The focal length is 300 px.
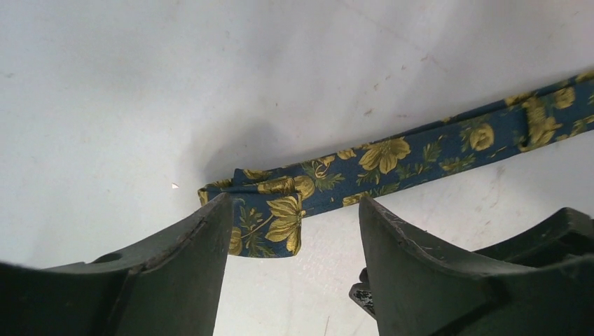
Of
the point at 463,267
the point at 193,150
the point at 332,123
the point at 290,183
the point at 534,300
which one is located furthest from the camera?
the point at 332,123

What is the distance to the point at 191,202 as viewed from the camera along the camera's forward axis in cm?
21.9

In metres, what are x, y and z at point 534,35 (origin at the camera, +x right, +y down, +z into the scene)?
(0.208, -0.118, 0.263)

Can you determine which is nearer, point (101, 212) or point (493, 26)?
point (101, 212)

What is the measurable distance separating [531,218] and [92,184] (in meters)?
0.40

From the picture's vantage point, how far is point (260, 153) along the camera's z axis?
0.22 metres

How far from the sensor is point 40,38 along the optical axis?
176 mm

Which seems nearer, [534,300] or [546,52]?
[534,300]

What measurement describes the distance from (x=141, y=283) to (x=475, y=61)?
28.9 centimetres

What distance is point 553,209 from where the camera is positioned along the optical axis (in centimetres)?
31.8

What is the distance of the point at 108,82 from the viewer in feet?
0.62

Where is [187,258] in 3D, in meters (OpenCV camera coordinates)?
(-0.033, 0.026, 0.087)

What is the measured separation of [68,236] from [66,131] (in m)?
0.07

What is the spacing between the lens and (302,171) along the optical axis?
22.4 cm

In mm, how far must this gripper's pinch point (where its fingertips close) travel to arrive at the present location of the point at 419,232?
67

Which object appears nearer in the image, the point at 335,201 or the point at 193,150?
the point at 193,150

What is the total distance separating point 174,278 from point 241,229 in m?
0.11

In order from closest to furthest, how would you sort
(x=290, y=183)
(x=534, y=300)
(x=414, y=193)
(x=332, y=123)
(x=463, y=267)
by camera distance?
(x=534, y=300) < (x=463, y=267) < (x=290, y=183) < (x=332, y=123) < (x=414, y=193)

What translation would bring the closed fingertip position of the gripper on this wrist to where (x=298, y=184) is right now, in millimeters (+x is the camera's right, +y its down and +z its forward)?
(2, -6, 76)

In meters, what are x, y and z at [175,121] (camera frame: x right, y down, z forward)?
(-0.084, -0.032, 0.204)

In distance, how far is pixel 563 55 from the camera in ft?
0.91

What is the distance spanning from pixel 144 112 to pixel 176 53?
1.73 inches

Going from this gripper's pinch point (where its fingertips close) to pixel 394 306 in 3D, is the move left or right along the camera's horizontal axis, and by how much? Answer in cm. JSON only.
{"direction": "right", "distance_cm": 3.3}

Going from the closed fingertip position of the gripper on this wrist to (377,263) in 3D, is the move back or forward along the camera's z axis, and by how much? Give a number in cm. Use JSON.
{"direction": "back", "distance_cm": 3.4}

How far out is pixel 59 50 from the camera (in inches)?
7.06

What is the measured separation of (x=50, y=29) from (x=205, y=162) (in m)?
0.12

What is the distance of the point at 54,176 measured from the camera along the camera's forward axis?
193mm
